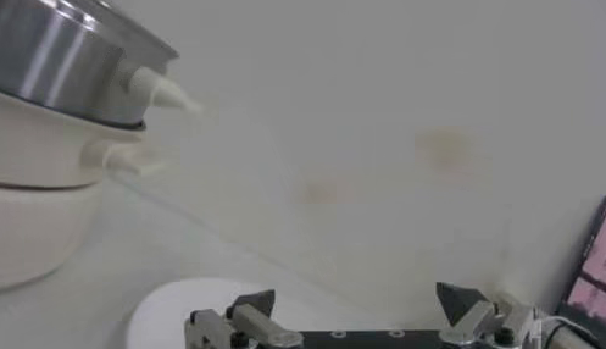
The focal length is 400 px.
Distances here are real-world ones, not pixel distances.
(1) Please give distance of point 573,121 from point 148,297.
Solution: 776 millimetres
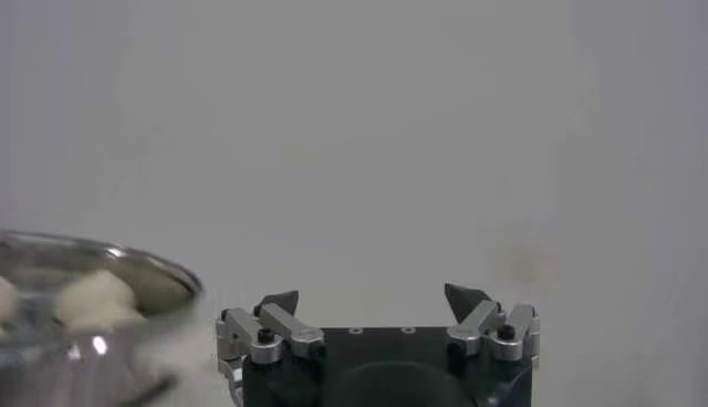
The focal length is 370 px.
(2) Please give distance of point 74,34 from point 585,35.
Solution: 972 millimetres
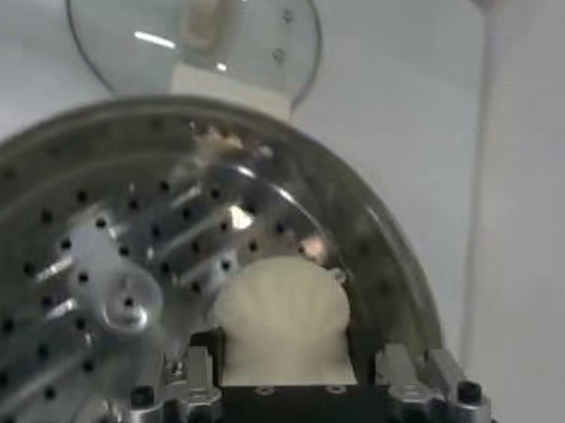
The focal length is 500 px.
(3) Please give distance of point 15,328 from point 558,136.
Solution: 542 millimetres
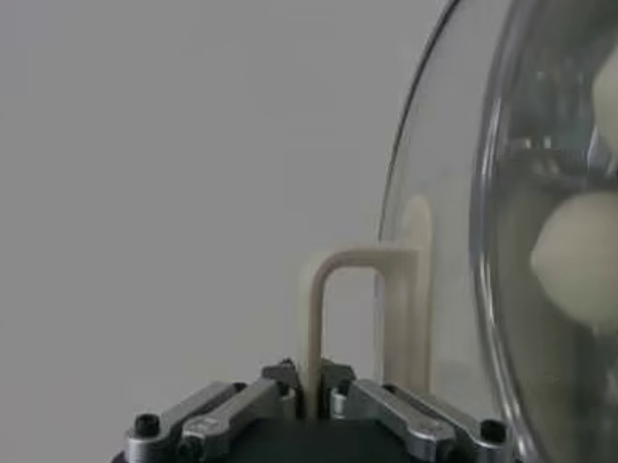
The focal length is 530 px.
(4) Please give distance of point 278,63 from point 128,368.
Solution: 342 millimetres
